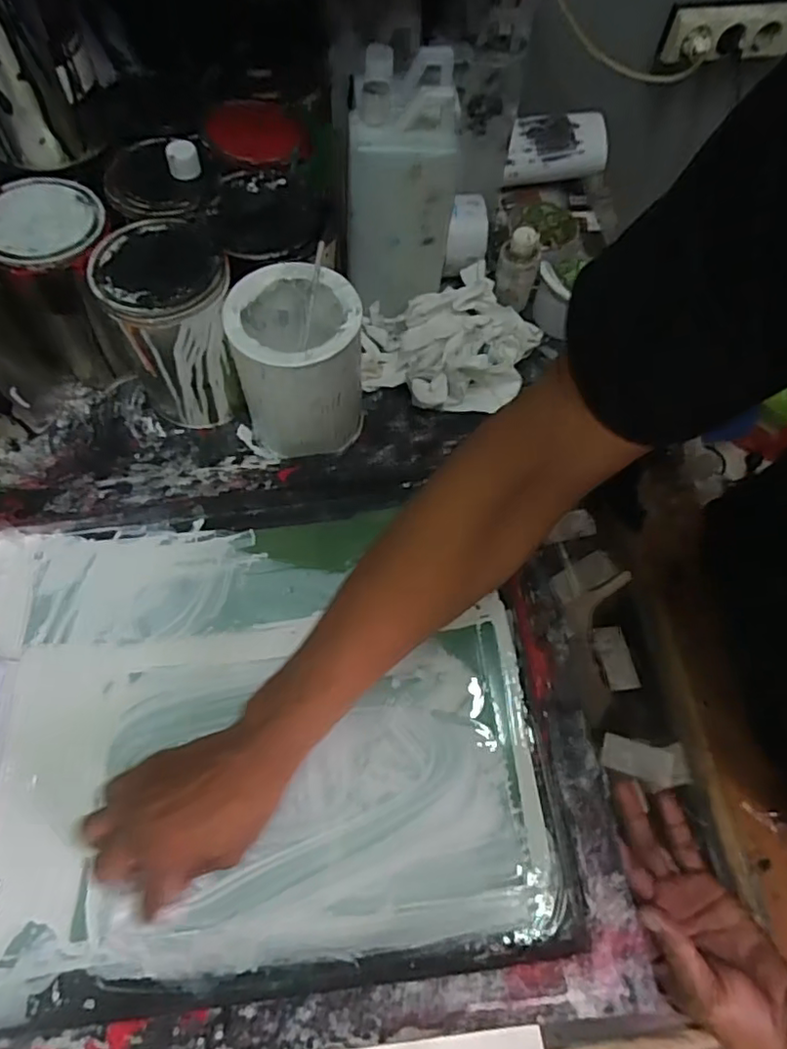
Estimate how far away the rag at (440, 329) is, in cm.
62.3
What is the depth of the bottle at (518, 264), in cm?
64.4
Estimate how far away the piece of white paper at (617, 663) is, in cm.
52.2
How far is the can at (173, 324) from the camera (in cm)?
55.0
